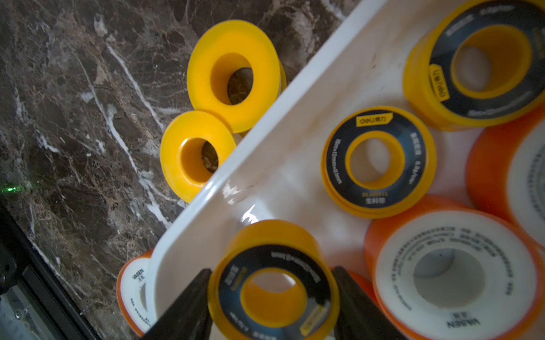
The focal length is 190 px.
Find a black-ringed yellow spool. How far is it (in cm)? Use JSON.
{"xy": [273, 246], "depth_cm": 7.7}
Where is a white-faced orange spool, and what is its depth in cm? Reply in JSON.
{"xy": [131, 279], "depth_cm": 15.3}
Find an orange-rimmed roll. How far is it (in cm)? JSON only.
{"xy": [457, 269], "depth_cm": 10.8}
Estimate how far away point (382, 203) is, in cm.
10.3
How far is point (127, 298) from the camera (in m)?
0.157
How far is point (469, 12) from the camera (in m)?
0.085
